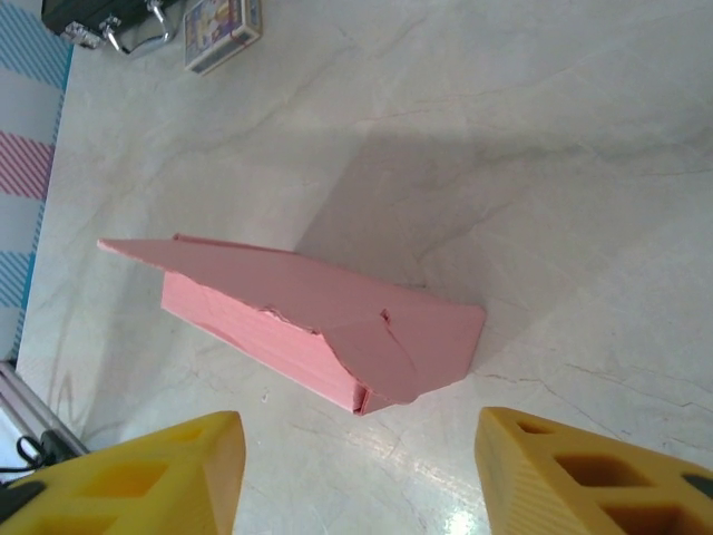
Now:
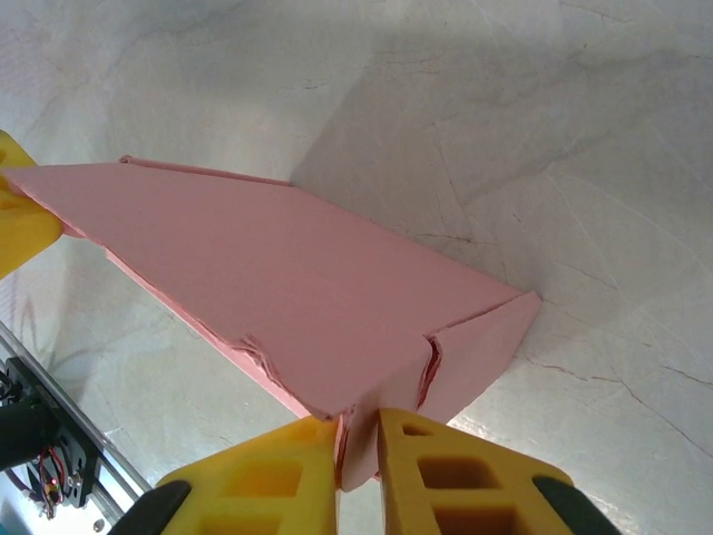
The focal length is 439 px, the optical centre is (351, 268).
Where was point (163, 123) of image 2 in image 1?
[193, 217]
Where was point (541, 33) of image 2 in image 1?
[458, 140]
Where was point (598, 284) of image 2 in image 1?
[515, 308]
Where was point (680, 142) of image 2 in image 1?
[552, 205]
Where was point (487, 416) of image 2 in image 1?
[449, 422]
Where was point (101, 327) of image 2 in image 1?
[134, 391]
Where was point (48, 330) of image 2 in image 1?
[84, 400]
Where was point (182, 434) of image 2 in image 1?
hidden
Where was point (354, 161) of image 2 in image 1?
[339, 235]
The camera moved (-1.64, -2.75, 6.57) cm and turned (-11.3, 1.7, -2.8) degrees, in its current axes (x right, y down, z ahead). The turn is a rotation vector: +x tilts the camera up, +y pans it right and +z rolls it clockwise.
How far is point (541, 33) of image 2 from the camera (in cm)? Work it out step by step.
Match in image 1: (458, 140)
Lens distortion: small
Corrected for the turn = (458, 140) rotated by (11.3, -1.7, 2.8) degrees = (461, 46)
Parallax in x = 461 - 541 = -80 px
Pixels from centre = 461 - 351 = 110 px
Depth = (focal length · move right - pixels from centre · move ahead) / parallax = (439 · (-1.64) - 110 · 6.57) / (-80) = (-719.96 - 722.7) / (-80) = -1442.66 / (-80) = 18.0 cm
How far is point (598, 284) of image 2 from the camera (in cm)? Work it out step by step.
Match in image 1: (515, 308)
Lens distortion: small
Corrected for the turn = (515, 308) rotated by (11.3, -1.7, 2.8) degrees = (500, 229)
Parallax in x = 500 - 598 = -98 px
Pixels from centre = 500 - 351 = 149 px
Depth = (focal length · move right - pixels from centre · move ahead) / parallax = (439 · (-1.64) - 149 · 6.57) / (-98) = (-719.96 - 978.93) / (-98) = -1698.89 / (-98) = 17.3 cm
